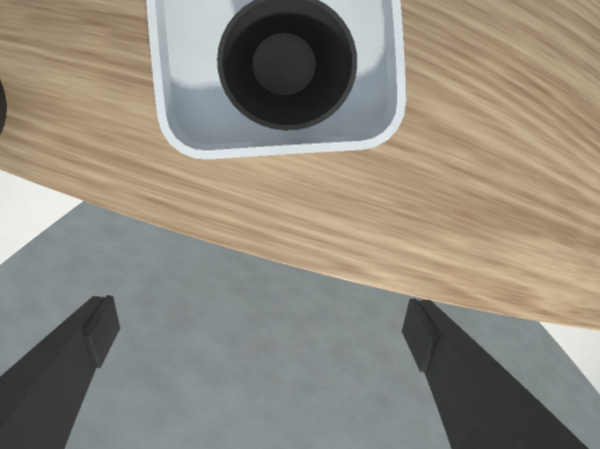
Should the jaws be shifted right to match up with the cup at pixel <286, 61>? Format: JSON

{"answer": true}

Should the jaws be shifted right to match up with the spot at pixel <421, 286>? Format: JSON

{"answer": true}

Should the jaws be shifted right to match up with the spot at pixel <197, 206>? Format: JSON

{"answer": false}

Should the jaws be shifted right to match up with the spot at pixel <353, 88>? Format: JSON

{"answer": true}

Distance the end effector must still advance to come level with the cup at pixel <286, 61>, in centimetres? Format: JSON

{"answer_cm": 21.4}

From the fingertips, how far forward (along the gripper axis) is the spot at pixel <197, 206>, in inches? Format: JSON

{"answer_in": 8.8}

